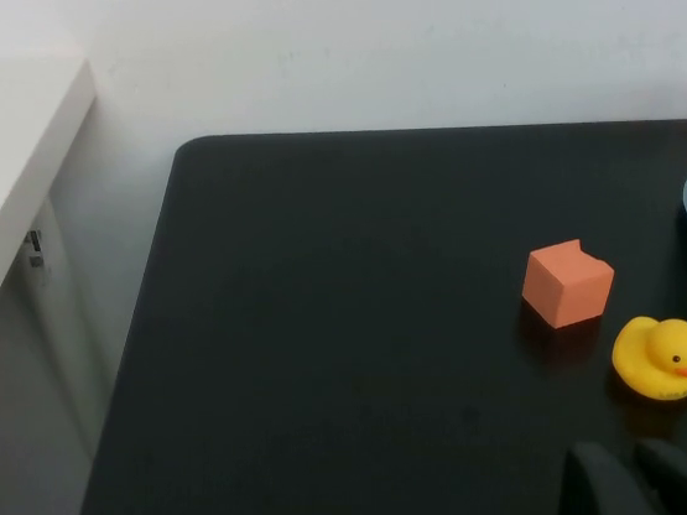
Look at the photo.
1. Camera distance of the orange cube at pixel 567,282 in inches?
18.6 inches
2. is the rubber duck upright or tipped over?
the duck is sitting upright on the table.
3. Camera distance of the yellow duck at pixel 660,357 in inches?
17.1 inches
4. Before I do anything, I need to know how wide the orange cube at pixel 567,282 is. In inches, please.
2.4 inches
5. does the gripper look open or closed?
closed or nearly closed
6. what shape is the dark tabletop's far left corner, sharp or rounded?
rounded
